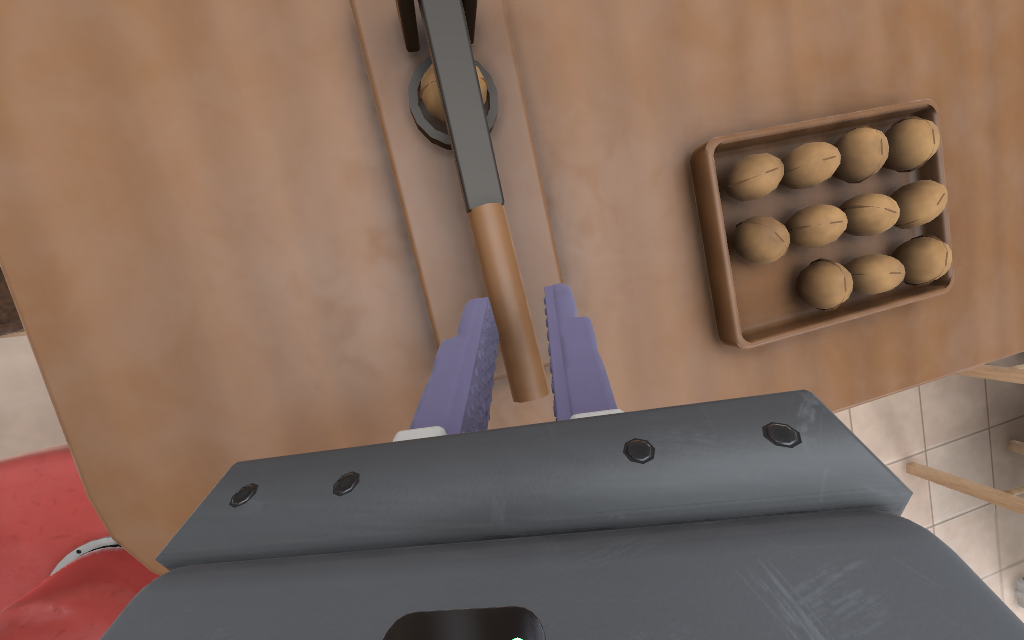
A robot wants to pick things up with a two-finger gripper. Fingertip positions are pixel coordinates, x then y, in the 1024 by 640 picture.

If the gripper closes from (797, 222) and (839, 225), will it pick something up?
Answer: No

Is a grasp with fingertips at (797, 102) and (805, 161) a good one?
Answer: Yes

